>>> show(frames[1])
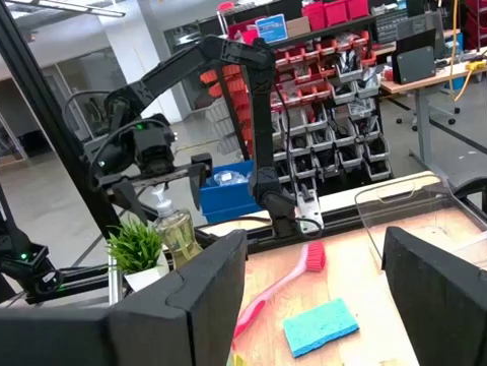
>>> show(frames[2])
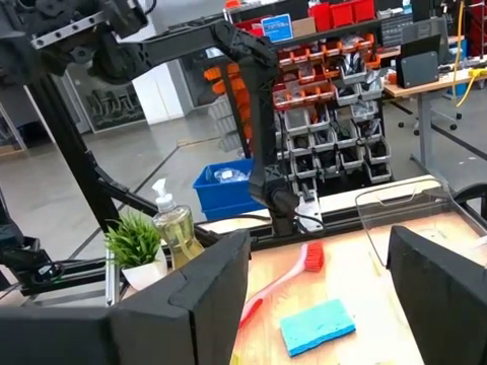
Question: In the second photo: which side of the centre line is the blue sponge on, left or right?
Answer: right

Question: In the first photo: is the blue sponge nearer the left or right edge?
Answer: right

